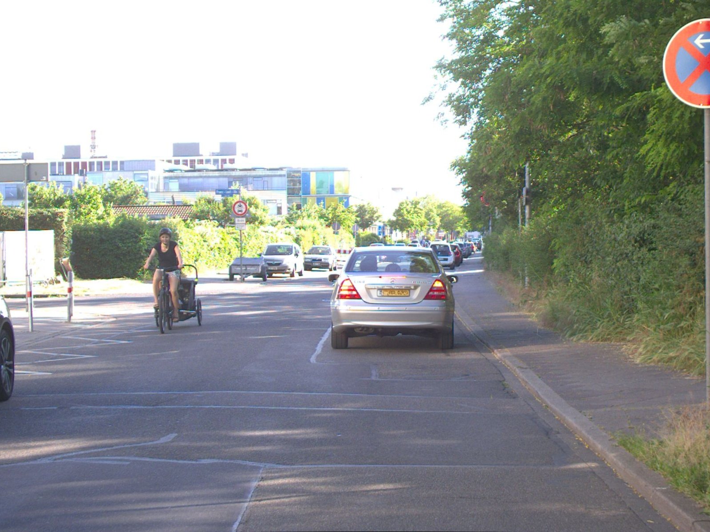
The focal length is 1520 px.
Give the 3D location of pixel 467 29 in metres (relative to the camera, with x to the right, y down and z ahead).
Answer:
(2.49, -5.23, 33.71)

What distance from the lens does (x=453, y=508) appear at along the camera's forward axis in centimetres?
880

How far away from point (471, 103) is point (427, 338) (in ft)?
23.1

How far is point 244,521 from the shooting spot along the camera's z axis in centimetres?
824

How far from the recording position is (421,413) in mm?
13510

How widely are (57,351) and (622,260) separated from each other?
8.32 metres

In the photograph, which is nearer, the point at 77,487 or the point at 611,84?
the point at 77,487

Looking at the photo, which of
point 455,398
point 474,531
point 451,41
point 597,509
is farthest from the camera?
point 451,41

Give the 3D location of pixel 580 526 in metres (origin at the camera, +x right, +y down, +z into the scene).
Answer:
(1.21, 1.39, 8.16)

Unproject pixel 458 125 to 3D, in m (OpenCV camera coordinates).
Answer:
(2.07, -2.78, 30.26)

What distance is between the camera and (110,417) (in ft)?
42.8

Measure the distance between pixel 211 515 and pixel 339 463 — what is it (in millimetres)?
2176

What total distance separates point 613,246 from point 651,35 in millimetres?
6432

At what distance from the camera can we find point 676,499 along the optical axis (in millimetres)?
8698

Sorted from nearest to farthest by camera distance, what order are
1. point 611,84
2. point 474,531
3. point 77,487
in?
point 474,531
point 77,487
point 611,84

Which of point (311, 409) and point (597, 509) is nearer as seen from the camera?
point (597, 509)

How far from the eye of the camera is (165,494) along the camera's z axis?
9.06 meters

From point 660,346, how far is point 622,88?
10.3 ft

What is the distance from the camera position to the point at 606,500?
8.97 m

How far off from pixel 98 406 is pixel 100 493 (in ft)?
16.2

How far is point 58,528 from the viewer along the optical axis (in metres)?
8.07

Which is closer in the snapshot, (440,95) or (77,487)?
(77,487)

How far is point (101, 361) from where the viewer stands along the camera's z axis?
19.9 metres
